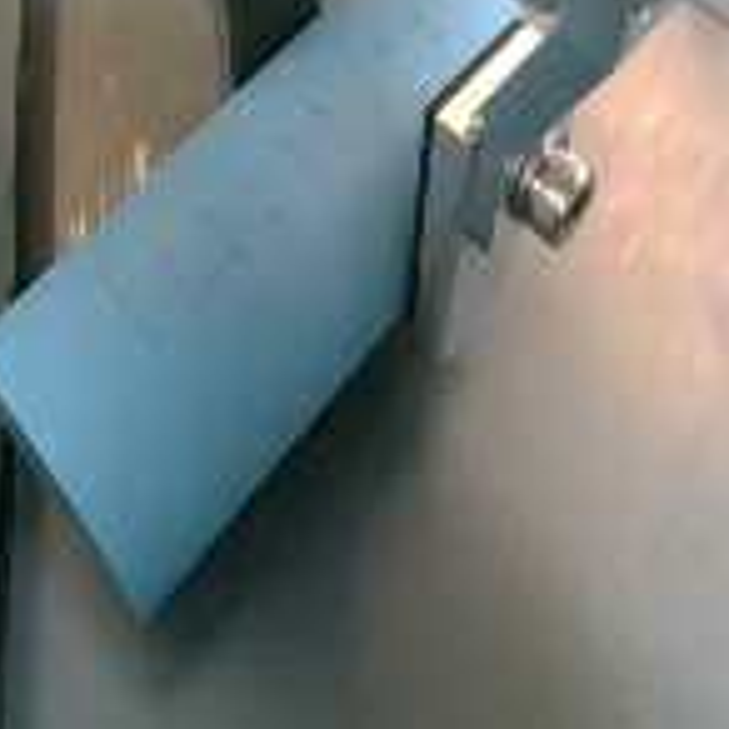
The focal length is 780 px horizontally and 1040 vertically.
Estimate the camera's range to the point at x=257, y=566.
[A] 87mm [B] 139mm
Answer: [B]
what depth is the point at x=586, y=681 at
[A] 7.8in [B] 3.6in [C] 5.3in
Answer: [C]
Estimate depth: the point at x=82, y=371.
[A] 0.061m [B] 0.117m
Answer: [B]
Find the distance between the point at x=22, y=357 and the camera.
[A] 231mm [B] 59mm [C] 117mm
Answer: [C]
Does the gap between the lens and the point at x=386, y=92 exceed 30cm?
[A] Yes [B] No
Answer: [B]
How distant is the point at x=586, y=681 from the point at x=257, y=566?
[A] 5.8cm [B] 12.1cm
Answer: [A]
